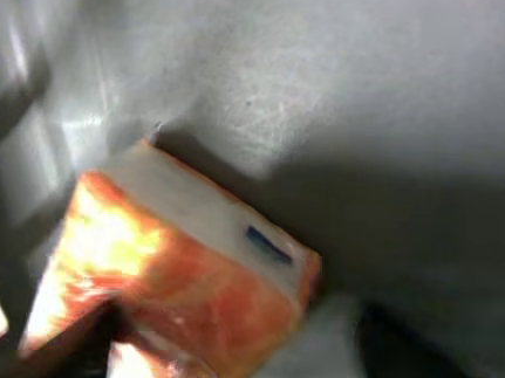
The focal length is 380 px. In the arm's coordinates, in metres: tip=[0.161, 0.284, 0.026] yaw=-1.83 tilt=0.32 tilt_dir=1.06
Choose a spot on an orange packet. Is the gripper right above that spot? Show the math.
Orange packet: at (176, 281)
Going straight down, the gripper lands at: (232, 320)
Offset right in the image ≈ -0.007 m
Offset up in the image ≈ 0.019 m
Image right, in the arm's axes = (cos(yaw), sin(yaw)) = (cos(-1.83), sin(-1.83)) = (-0.256, -0.967)
Image up, in the arm's axes = (-sin(yaw), cos(yaw)) = (0.967, -0.256)
Move = offset right × image right + offset up × image up = -0.007 × (-0.256, -0.967) + 0.019 × (0.967, -0.256) = (0.020, 0.002) m
Goal = tip + move = (0.161, 0.284) + (0.020, 0.002) = (0.181, 0.286) m
Distance to move = √(0.020² + 0.002²) = 0.02010 m
Lined up (within 0.02 m)? 0.02010 ≥ 0.02, so no
